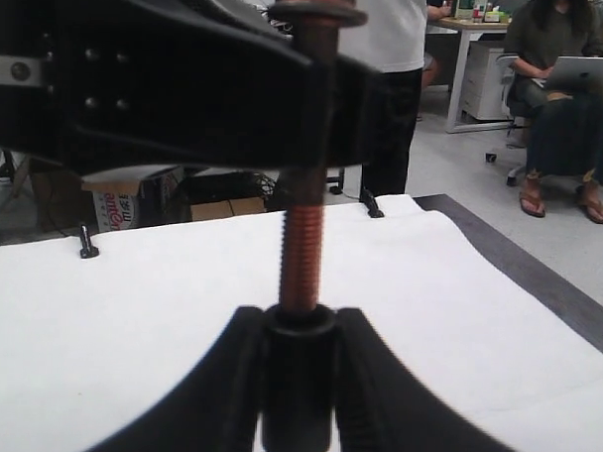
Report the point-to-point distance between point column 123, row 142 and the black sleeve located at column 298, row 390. 70 millimetres
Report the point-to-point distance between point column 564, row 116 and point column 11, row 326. 2286 millimetres
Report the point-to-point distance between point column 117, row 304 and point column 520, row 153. 3092 millimetres
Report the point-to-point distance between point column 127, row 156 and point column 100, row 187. 1922 millimetres
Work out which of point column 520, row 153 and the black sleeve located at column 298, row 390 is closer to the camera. the black sleeve located at column 298, row 390
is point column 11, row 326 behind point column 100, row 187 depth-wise no
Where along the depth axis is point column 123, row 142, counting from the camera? 117 millimetres
